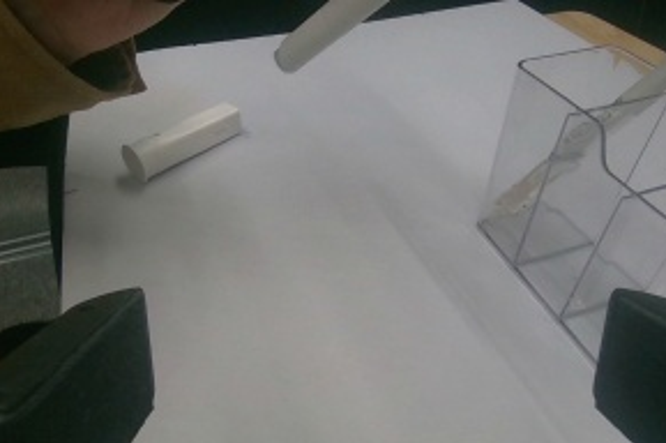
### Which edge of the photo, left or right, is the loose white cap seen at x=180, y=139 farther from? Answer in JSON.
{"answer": "right"}

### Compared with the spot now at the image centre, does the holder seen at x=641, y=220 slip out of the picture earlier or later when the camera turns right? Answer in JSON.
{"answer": "later"}

